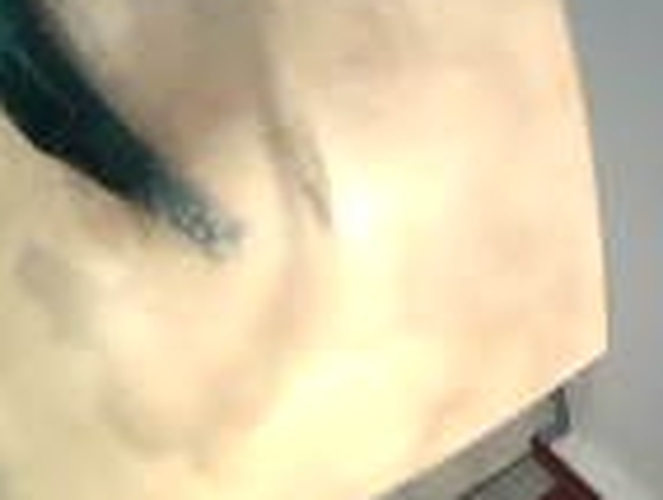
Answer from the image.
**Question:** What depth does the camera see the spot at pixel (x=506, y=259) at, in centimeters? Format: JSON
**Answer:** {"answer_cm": 18.8}

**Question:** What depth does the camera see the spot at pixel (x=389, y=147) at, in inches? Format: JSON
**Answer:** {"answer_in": 6.4}

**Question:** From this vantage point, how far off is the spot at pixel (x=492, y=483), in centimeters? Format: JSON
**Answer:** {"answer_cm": 123.0}

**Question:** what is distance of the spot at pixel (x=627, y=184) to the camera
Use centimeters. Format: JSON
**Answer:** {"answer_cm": 55.9}

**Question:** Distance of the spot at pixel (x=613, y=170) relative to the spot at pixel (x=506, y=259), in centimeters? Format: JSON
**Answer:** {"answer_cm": 66.3}

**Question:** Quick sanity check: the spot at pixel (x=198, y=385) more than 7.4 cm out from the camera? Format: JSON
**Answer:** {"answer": true}

